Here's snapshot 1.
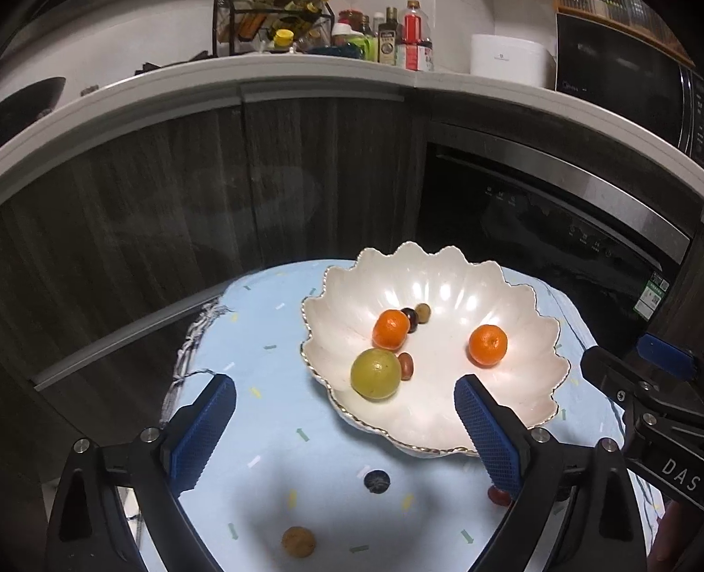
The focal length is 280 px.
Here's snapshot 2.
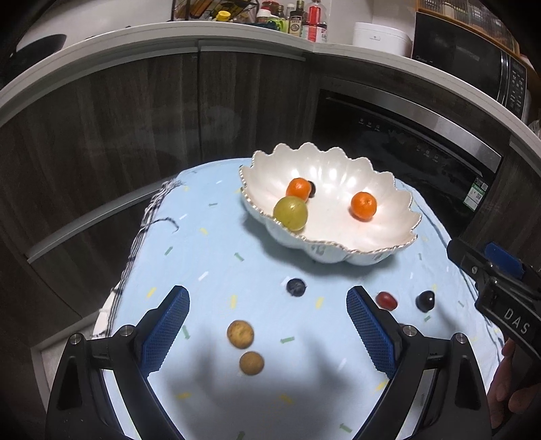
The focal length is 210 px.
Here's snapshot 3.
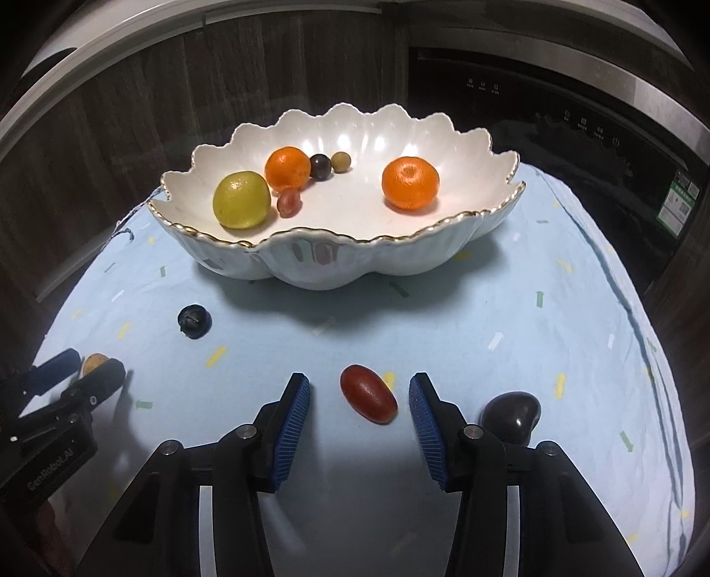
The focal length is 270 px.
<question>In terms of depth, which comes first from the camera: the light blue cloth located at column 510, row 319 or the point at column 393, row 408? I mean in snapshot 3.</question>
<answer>the point at column 393, row 408</answer>
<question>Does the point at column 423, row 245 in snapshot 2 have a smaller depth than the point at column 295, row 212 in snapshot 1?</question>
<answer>yes</answer>
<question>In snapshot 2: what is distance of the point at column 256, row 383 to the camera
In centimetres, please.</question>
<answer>roughly 15.2 cm</answer>
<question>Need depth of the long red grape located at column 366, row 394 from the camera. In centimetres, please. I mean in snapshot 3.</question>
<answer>roughly 11.3 cm</answer>
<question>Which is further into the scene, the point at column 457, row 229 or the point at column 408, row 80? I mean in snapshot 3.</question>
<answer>the point at column 408, row 80</answer>
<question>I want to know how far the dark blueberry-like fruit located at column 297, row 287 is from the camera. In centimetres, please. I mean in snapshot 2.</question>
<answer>roughly 22.3 cm</answer>
